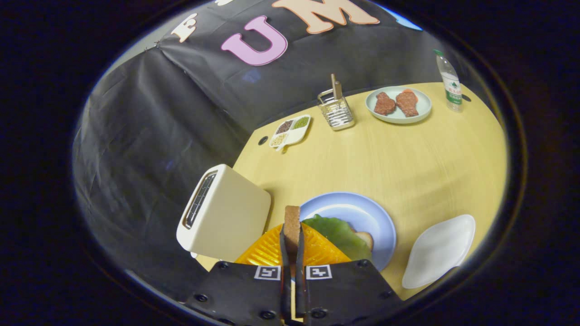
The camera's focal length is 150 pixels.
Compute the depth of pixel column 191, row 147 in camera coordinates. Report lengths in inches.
Maybe 24.3in.

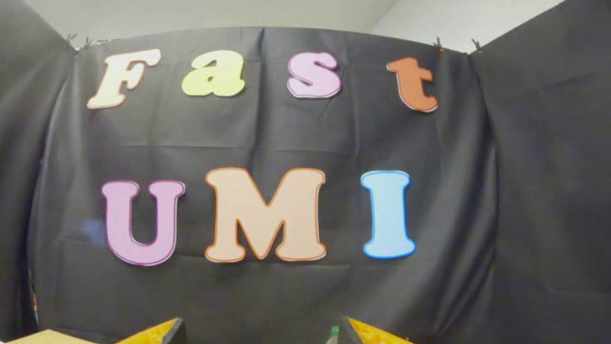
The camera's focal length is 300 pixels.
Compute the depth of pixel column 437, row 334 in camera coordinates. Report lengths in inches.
Maybe 30.8in.

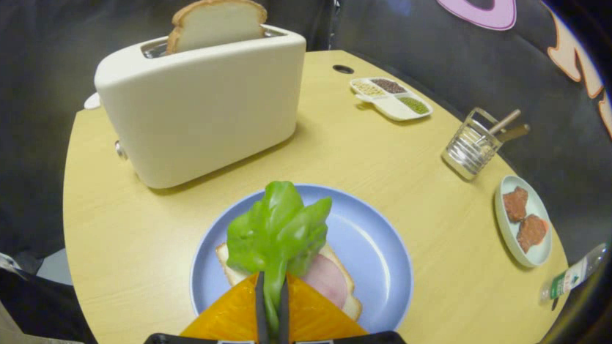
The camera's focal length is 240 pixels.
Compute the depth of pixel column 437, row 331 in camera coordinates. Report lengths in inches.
Maybe 7.0in.

